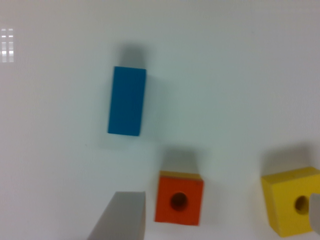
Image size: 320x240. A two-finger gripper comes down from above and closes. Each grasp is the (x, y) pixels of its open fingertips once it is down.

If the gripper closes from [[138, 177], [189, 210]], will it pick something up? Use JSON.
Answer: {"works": false, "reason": "finger_hits_object"}

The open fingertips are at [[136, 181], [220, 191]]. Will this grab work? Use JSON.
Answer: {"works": true}

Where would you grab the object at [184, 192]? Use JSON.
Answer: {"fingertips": [[144, 190], [210, 198]]}

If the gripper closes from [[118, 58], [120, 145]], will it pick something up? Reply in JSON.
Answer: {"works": true}

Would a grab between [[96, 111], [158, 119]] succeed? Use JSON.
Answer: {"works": true}

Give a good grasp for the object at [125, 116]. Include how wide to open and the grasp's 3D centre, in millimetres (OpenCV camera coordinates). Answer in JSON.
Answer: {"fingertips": [[101, 99], [156, 105]], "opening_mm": 52, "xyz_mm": [-30, -16, 291]}

